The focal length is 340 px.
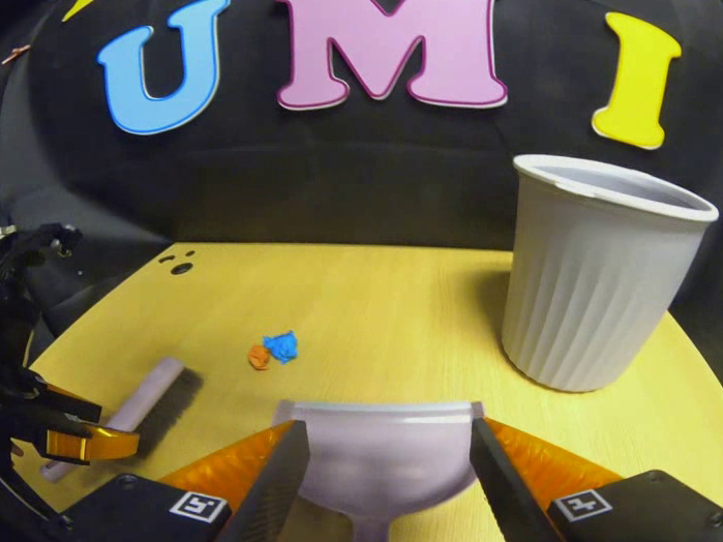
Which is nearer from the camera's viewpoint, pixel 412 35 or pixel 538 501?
pixel 538 501

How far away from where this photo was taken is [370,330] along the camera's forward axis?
0.443 meters

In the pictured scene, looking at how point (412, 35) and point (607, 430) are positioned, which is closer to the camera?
point (607, 430)

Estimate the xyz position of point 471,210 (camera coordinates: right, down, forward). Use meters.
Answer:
(0.198, -0.127, 0.571)

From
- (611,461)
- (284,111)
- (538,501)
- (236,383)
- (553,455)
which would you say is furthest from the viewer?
(284,111)

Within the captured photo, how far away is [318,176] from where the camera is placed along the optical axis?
0.569m

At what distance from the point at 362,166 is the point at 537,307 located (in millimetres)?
391

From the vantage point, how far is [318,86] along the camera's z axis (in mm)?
456

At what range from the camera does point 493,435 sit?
115 mm

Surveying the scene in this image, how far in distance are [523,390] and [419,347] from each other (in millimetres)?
146

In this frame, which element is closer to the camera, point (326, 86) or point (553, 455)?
point (553, 455)

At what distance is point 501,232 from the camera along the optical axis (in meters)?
0.589

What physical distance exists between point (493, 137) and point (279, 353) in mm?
491

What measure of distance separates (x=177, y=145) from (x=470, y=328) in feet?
2.113

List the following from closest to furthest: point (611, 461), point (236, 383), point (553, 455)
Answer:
1. point (553, 455)
2. point (611, 461)
3. point (236, 383)

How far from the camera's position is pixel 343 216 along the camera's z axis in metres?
0.619

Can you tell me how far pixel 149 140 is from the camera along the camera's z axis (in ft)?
1.716

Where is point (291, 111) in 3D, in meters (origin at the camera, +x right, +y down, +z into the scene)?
(-0.123, -0.304, 0.489)

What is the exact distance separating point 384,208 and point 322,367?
0.349 metres

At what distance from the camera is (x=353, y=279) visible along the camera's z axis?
56.2 cm

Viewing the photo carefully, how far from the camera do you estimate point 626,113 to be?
0.370 metres

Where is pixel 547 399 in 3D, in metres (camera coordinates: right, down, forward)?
(0.207, 0.164, 0.303)

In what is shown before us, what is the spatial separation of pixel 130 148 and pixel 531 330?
80.1 centimetres
